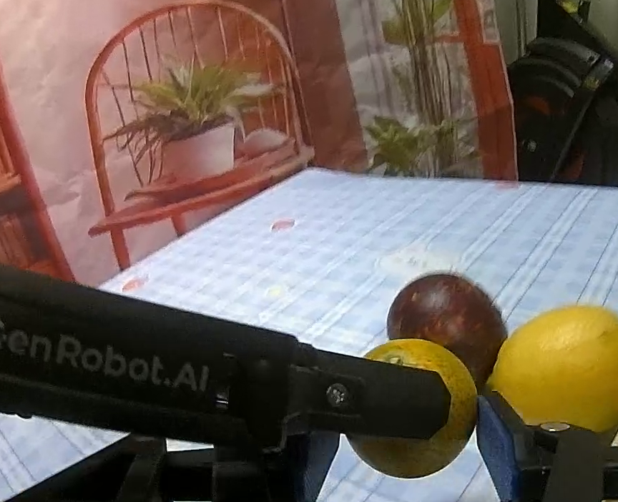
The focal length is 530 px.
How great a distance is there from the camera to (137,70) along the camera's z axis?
3.004 feet

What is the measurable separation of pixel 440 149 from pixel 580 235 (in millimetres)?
841

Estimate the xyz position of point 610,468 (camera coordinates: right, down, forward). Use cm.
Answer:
(5.0, 3.7, 7.5)

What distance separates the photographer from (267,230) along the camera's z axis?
0.549 meters

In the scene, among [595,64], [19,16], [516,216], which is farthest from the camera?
[595,64]

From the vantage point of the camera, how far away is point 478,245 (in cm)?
39.2

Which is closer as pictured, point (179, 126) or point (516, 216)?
point (516, 216)

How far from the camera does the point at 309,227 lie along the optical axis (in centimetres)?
52.4

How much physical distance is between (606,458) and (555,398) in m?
0.107

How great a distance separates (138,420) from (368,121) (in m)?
1.082

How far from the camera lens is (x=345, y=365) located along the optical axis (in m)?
0.095

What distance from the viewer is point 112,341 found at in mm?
68

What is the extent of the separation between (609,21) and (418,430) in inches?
60.22

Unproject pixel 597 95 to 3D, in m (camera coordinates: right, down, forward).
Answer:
(0.625, -0.356, 1.029)

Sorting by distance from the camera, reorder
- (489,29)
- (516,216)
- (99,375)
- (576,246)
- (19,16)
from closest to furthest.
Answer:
(99,375), (576,246), (516,216), (19,16), (489,29)

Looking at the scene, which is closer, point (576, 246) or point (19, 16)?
point (576, 246)

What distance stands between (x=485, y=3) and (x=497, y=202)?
0.859 metres

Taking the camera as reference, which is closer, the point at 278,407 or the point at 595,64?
the point at 278,407

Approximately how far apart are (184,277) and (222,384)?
427mm

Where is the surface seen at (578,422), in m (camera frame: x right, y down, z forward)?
(0.099, 0.064, 0.174)

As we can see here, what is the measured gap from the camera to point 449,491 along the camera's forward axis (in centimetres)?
19.5

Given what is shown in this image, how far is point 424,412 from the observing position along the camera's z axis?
104 millimetres

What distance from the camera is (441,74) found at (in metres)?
1.119
